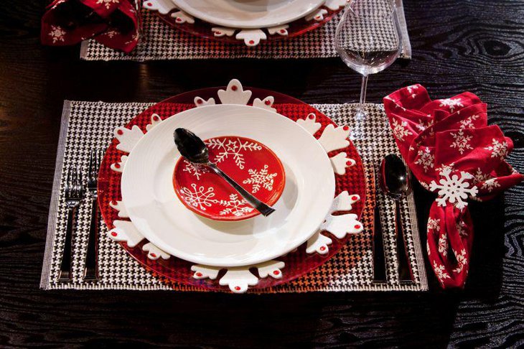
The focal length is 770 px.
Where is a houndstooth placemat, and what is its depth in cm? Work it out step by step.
Location: (135, 276)
Edges: (52, 199), (416, 227)
Size in pixels = sqrt((416 - 52)**2 + (227 - 199)**2) = 365 px
Actual size ~ 46.8 cm
Depth = focal length * actual size / size in pixels = 770 * 46.8 / 365 = 98.7 cm
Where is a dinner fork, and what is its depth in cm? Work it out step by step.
Location: (94, 218)
Edges: (91, 280), (94, 149)
Size in pixels = sqrt((94 - 91)**2 + (280 - 149)**2) = 131 px
Actual size ~ 16.6 cm
Depth = focal length * actual size / size in pixels = 770 * 16.6 / 131 = 97.6 cm
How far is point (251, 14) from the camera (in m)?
1.11
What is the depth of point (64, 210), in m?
1.00
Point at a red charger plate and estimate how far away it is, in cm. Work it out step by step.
Location: (182, 267)
Edges: (98, 192), (365, 200)
Size in pixels = sqrt((365 - 98)**2 + (200 - 192)**2) = 267 px
Actual size ~ 33.4 cm
Depth = focal length * actual size / size in pixels = 770 * 33.4 / 267 = 96.3 cm
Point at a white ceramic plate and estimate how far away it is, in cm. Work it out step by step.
Location: (227, 235)
Edges: (123, 194), (334, 184)
Size in pixels = sqrt((334 - 123)**2 + (194 - 184)**2) = 211 px
Actual size ~ 25.9 cm
Depth = focal length * actual size / size in pixels = 770 * 25.9 / 211 = 94.5 cm
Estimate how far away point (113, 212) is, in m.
0.95
